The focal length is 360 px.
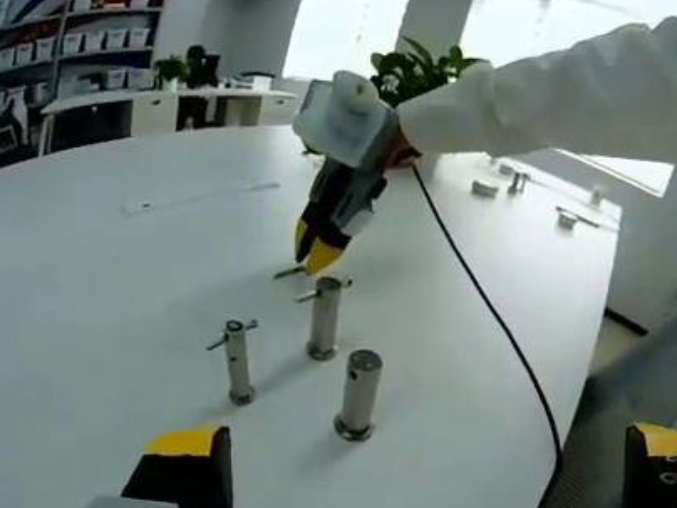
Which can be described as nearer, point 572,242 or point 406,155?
point 406,155

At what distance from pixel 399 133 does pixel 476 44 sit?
102.88 inches

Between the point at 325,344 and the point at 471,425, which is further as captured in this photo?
the point at 325,344

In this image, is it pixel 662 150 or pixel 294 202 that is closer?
pixel 662 150

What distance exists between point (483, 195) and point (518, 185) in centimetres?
24.9

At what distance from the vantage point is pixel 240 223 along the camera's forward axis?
0.477 meters

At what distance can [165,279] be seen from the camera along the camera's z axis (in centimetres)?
34.1

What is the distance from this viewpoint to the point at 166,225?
44.3cm

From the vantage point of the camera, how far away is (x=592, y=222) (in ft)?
2.840

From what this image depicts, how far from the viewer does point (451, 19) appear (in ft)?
7.439

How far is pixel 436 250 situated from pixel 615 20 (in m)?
2.465

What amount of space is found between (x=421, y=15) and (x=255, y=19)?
9.944 ft

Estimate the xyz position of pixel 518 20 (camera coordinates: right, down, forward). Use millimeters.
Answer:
(1186, -1760, 1946)

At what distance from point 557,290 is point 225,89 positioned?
334.1 cm

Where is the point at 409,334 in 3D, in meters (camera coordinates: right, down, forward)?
(0.065, 0.075, 0.320)

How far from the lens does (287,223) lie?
0.497m

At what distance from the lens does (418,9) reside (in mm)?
2450

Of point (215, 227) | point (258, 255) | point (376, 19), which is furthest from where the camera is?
point (376, 19)

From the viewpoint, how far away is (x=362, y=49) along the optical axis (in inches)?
121.68

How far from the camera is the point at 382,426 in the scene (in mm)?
225

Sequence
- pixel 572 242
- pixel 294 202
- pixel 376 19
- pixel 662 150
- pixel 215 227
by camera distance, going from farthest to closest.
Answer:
pixel 376 19, pixel 572 242, pixel 294 202, pixel 215 227, pixel 662 150

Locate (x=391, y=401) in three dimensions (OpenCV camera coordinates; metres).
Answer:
(0.036, 0.110, 0.246)

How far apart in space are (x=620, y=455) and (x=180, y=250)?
19.06 inches
